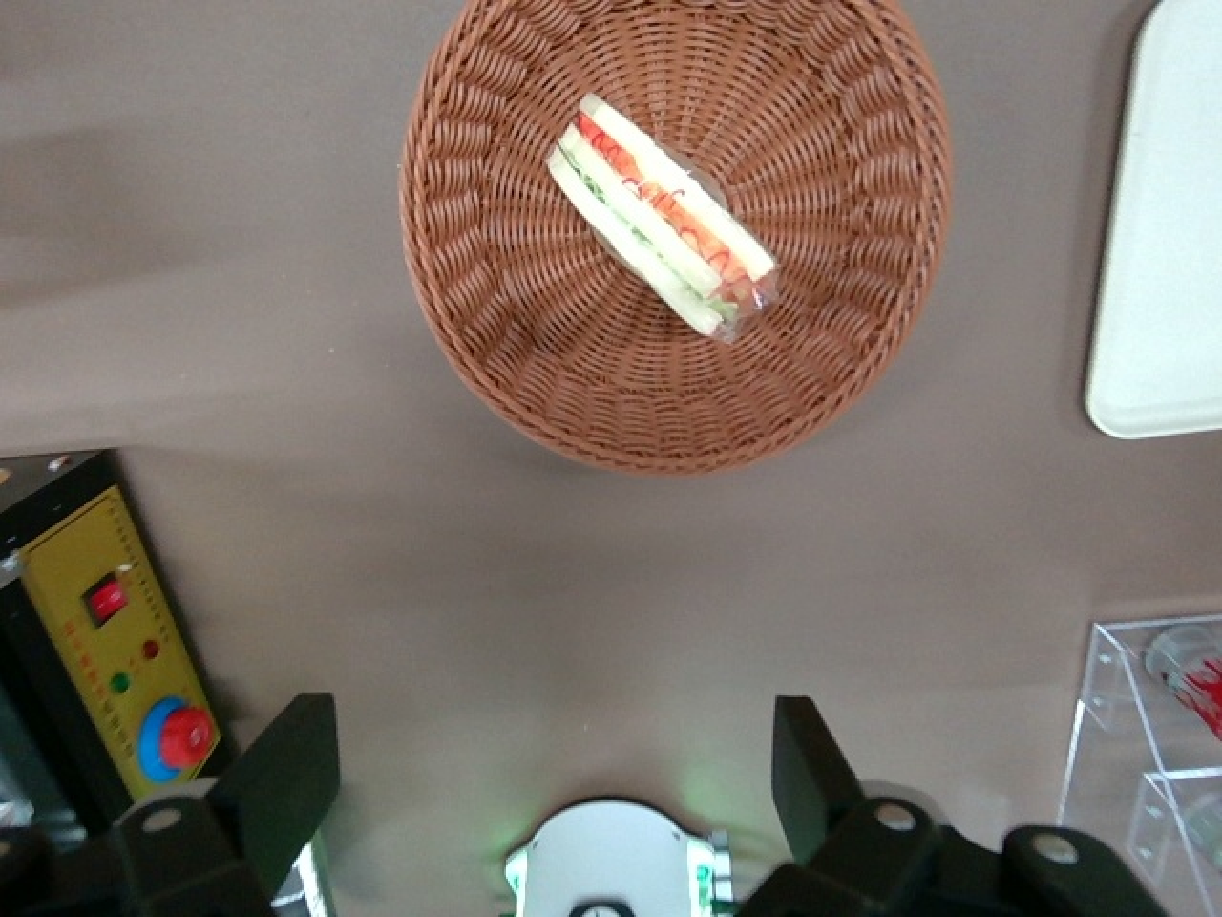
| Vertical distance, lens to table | 18.4 inches. |
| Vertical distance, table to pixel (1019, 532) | 0.0 inches. |
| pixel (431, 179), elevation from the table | 2.0 inches. |
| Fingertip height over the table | 13.4 inches. |
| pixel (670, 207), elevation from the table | 3.7 inches. |
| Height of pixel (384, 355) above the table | 0.0 inches. |
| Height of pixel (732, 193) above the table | 0.7 inches. |
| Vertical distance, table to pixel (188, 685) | 1.0 inches. |
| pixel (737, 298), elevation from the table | 5.1 inches. |
